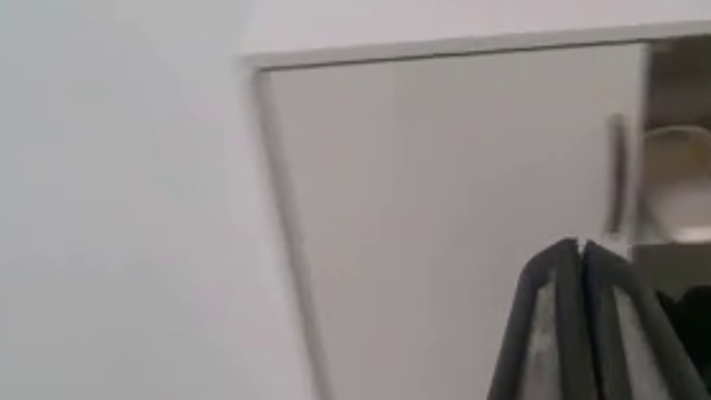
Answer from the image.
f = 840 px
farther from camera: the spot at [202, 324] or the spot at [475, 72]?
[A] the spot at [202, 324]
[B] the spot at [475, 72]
A
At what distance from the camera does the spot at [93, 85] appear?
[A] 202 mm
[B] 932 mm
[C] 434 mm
B
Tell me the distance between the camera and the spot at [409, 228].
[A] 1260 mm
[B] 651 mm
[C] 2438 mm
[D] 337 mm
B
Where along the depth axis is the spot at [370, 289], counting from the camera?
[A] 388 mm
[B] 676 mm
B
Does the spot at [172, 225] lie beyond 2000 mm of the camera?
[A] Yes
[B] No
B
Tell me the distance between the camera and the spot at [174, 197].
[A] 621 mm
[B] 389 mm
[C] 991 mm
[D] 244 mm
C
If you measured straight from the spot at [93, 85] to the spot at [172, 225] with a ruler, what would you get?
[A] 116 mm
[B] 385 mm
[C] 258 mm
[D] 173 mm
D
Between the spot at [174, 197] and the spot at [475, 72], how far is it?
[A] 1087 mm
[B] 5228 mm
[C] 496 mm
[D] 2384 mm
C
